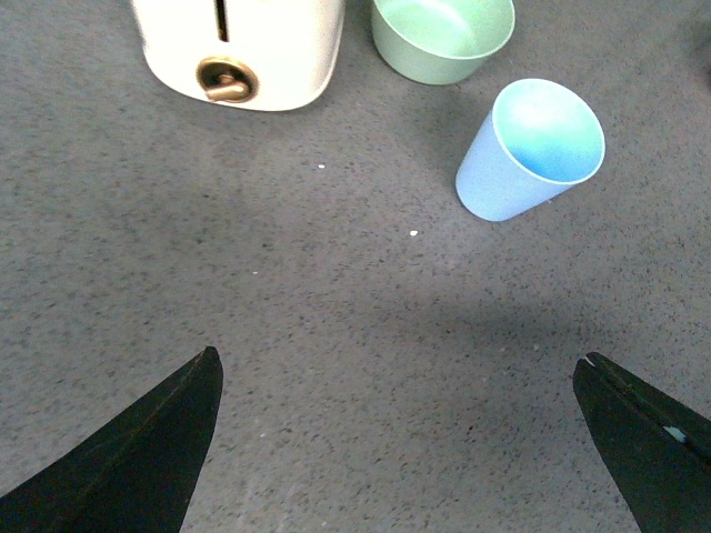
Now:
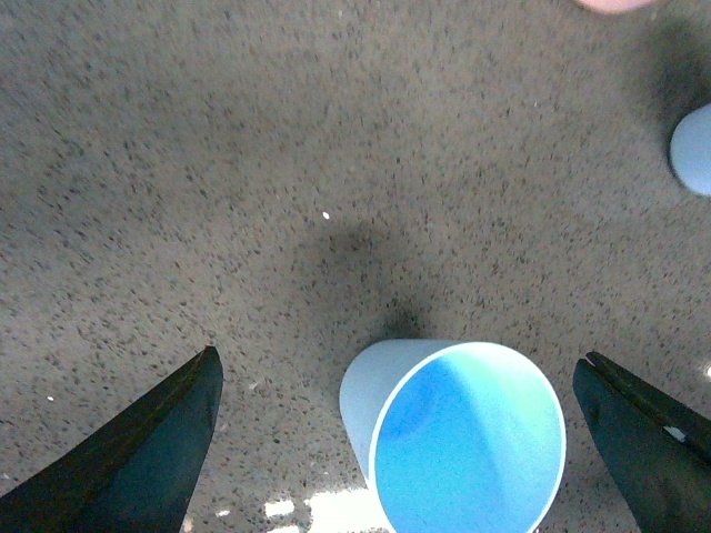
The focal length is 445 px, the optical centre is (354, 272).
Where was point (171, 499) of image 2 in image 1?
on the gripper
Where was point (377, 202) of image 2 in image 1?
[650, 226]
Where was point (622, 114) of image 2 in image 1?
out of view
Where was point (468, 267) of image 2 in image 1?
out of view
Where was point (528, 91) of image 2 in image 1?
out of view
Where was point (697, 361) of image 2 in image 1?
out of view
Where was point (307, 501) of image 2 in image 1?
hidden
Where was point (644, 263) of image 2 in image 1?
out of view
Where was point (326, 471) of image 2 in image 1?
hidden
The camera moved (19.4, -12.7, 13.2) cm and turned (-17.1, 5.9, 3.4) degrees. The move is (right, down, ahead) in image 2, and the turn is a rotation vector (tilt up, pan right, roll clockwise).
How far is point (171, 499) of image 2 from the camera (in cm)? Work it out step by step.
In image 1: it moves with the camera, so can't triangulate
Depth ≈ 8.1 cm
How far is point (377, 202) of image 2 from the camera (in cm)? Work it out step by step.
In image 1: (650, 226)
Lens distortion: small
With the camera's turn undone = (650, 226) rotated by (17.1, -5.9, -3.4) degrees = (602, 73)
Disparity in x = 602 - 377 = 225 px
Pixels from centre = 602 - 354 = 248 px
Depth = (focal length × move right - pixels from centre × move ahead) / disparity = (445 × 19.4 - 248 × 13.2) / 225 = (8633 - 3273.6) / 225 = 5359.4 / 225 = 23.8 cm
